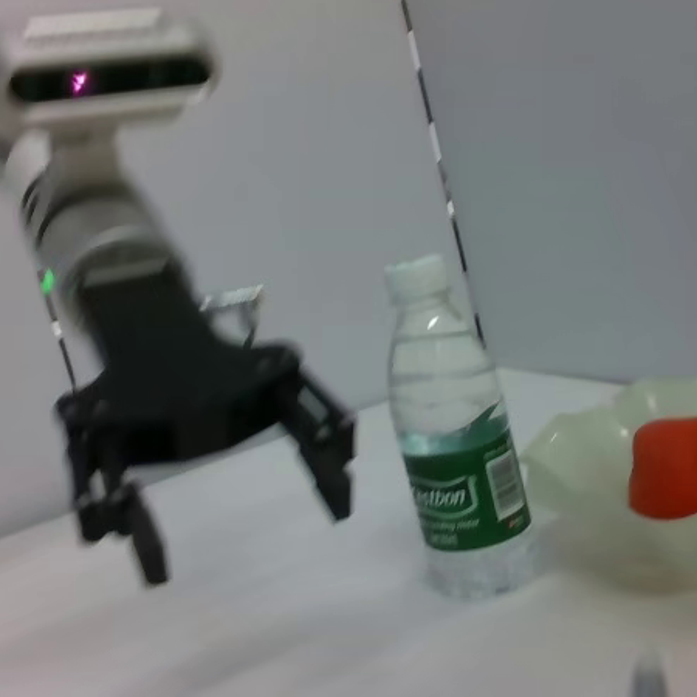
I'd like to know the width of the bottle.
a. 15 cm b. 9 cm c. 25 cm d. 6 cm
d

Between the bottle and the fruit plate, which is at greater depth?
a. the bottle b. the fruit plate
b

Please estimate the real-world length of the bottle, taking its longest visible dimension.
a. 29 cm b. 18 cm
b

